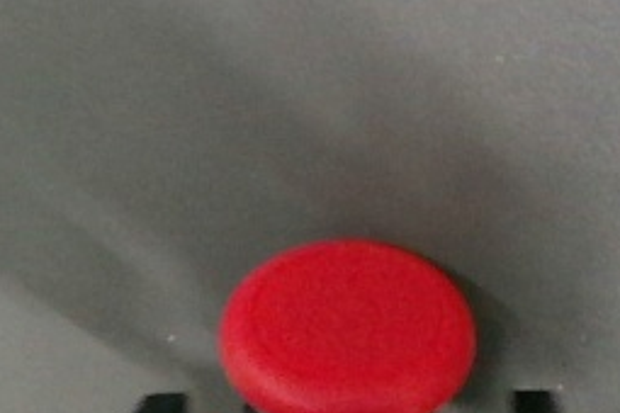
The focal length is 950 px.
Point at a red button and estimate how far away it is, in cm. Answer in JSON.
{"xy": [346, 338], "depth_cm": 13.8}
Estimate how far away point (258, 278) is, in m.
0.146
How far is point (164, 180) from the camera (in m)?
0.164
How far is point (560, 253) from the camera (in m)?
0.154
